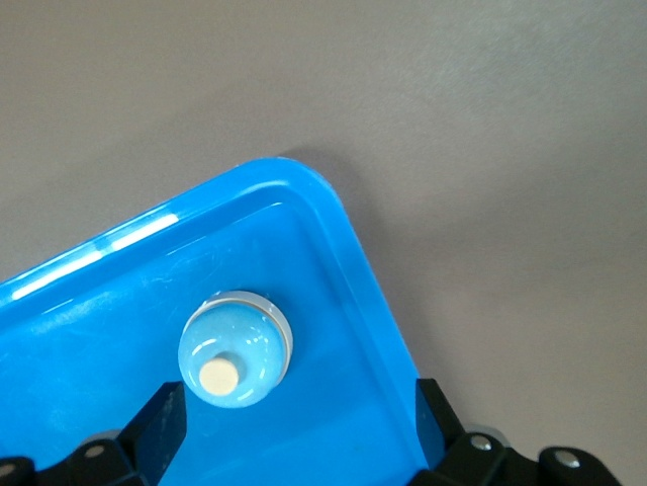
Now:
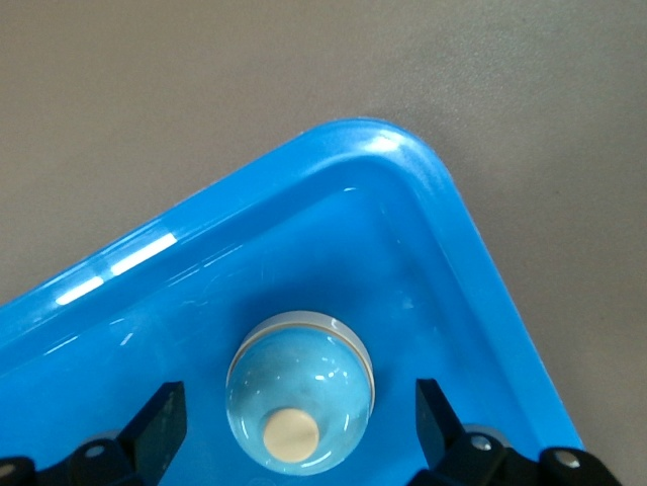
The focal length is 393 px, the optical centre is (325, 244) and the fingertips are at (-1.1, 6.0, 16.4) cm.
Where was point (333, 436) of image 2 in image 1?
[250, 381]
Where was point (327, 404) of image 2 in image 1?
[247, 358]
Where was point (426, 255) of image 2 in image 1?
[328, 261]
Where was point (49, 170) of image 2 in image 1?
[58, 172]
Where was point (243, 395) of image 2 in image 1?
[190, 348]
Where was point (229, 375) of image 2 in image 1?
[184, 333]
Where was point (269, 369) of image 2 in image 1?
[209, 331]
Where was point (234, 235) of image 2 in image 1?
[192, 232]
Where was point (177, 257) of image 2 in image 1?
[154, 244]
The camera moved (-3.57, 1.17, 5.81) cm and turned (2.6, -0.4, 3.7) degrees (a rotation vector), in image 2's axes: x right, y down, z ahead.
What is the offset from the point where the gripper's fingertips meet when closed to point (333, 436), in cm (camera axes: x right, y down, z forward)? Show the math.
In image 1: (250, 381)
Lens distortion: small
Corrected for the turn = (250, 381) rotated by (-2.6, 0.4, -3.7) degrees = (261, 406)
Disparity in x = 261 - 333 = -72 px
Pixels from centre = 261 - 325 = -64 px
Depth = (focal length * move right - pixels from centre * move ahead) / disparity = (393 * (-3.57) - (-64) * 5.81) / (-72) = (-1403.01 - (-371.84)) / (-72) = -1031.17 / (-72) = 14.3 cm
Right of the camera = (x - centre x) * depth / focal length = (333 - 325) * 14.3 / 393 = 0.3 cm
Down from the camera = (y - centre y) * depth / focal length = (436 - 244) * 14.3 / 393 = 7.0 cm
Offset = (right, down, depth) - fingertips = (0.3, 7.0, 14.3) - (-1.1, 6.0, 16.4) = (1.4, 1.0, -2.1) cm
Between the fingers? yes
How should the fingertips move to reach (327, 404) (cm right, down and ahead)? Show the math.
In image 1: (247, 358)
Lens distortion: small
Corrected for the turn = (247, 358) rotated by (-2.6, 0.4, -3.7) degrees = (257, 382)
Disparity in x = 257 - 327 = -70 px
Pixels from centre = 257 - 325 = -68 px
Depth = (focal length * move right - pixels from centre * move ahead) / disparity = (393 * (-3.57) - (-68) * 5.81) / (-70) = (-1403.01 - (-395.08)) / (-70) = -1007.93 / (-70) = 14.4 cm
Right of the camera = (x - centre x) * depth / focal length = (327 - 325) * 14.4 / 393 = 0.1 cm
Down from the camera = (y - centre y) * depth / focal length = (404 - 244) * 14.4 / 393 = 5.9 cm
Offset = (right, down, depth) - fingertips = (0.1, 5.9, 14.4) - (-1.1, 6.0, 16.4) = (1.2, -0.1, -2.0) cm
Between the fingers? yes
